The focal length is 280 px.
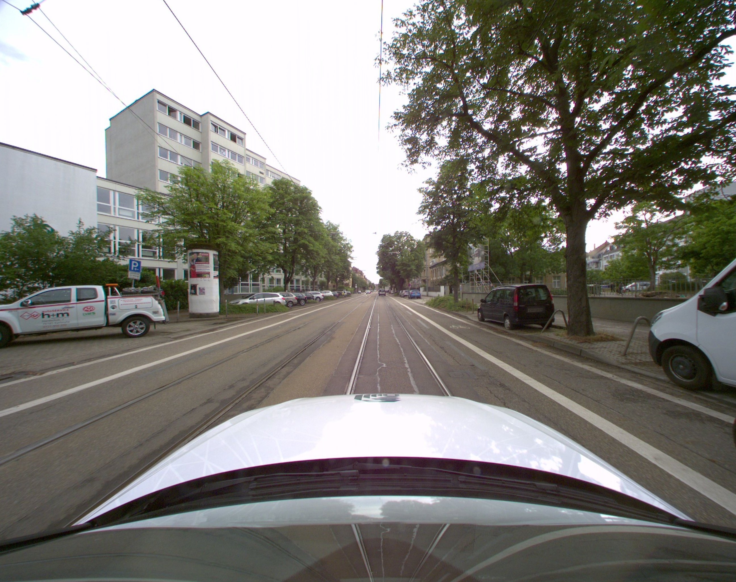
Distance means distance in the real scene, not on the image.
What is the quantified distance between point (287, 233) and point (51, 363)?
1143 inches

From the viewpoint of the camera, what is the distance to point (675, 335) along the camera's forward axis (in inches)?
179

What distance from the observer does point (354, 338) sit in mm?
8837

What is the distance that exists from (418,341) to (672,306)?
5271 millimetres

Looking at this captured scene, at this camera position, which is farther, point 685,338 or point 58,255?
point 58,255

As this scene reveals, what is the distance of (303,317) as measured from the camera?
16599 mm

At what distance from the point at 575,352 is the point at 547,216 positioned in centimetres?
581

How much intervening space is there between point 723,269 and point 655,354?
5.73 ft

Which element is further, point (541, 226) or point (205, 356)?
point (541, 226)

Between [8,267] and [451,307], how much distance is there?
75.7ft

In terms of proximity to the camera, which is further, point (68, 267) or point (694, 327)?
point (68, 267)

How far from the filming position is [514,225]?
13.0 metres

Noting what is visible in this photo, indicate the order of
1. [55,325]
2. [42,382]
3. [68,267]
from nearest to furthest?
[42,382] → [55,325] → [68,267]

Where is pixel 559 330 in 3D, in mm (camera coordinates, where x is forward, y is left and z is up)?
(9816, -6638, -1459)

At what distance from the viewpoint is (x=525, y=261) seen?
41839 mm

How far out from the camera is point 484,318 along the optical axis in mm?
13492

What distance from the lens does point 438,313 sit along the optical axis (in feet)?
57.8

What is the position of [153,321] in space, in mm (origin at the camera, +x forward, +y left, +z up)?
(10057, 8028, -1167)

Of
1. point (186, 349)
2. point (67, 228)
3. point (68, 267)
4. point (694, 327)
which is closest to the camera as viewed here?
point (694, 327)

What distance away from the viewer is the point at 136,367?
19.2 feet

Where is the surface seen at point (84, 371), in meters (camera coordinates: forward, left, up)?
(5.71, 5.98, -1.68)

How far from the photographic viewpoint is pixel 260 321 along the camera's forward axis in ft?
49.4

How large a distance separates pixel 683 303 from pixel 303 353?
7.23m
